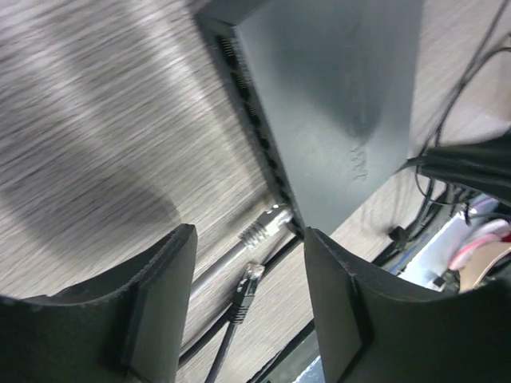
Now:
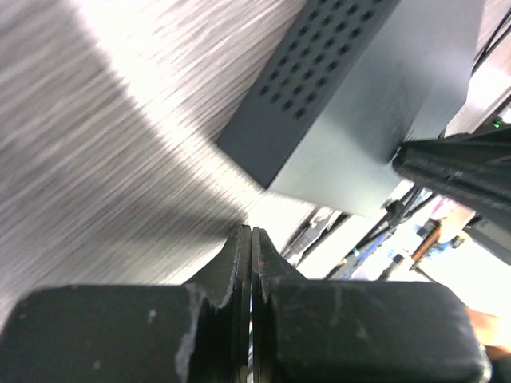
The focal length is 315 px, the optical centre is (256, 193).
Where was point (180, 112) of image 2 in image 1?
[191, 79]
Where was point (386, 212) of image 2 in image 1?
[390, 240]
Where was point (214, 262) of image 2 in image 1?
on the gripper
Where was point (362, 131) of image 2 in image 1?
[332, 111]
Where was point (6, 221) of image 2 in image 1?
[68, 134]
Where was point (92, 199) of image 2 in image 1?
[124, 135]
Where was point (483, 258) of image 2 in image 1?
out of view
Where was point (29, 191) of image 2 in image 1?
[86, 115]
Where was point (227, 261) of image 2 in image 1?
on the gripper
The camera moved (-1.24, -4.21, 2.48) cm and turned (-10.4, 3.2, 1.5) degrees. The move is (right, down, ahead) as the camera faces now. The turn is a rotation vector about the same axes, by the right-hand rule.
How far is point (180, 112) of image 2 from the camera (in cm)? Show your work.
Match in image 1: (191, 79)
Lens distortion: small
Without the rotation = (191, 79) rotated by (10.4, -3.2, -1.5) degrees = (162, 9)
Shift in y = 9 - 112 = -103 px
Pixels from centre = 9 - 193 = -184 px
Depth = (focal length × move down - pixels from centre × move ahead) / shift = (315 × (-4.21) - (-184) × 2.48) / (-103) = (-1326.15 - (-456.32)) / (-103) = -869.83 / (-103) = 8.4 cm
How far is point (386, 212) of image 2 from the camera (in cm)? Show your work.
Match in image 1: (390, 240)
Lens distortion: small
Without the rotation = (390, 240) rotated by (10.4, -3.2, -1.5) degrees = (369, 179)
Shift in y = 179 - 212 = -33 px
Pixels from centre = 179 - 193 = -14 px
Depth = (focal length × move down - pixels from centre × move ahead) / shift = (315 × (-4.21) - (-14) × 2.48) / (-33) = (-1326.15 - (-34.72)) / (-33) = -1291.43 / (-33) = 39.1 cm
